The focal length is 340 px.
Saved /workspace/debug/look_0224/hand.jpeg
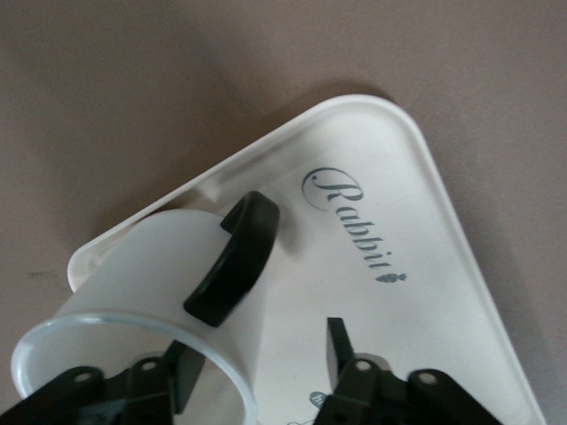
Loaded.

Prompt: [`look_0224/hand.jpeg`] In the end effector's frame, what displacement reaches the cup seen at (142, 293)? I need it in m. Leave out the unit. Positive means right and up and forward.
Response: [-0.041, 0.039, -0.040]

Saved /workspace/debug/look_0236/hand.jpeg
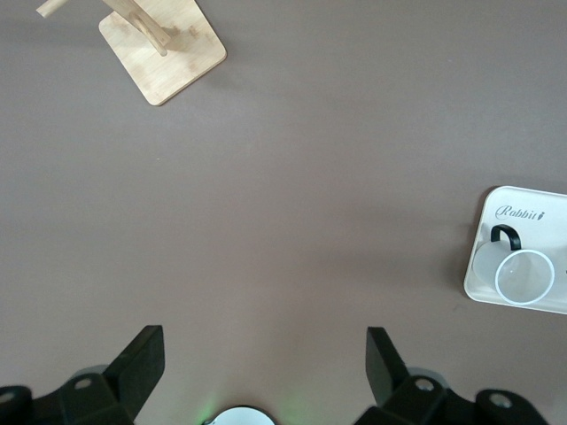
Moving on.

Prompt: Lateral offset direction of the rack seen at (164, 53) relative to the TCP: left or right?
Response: left

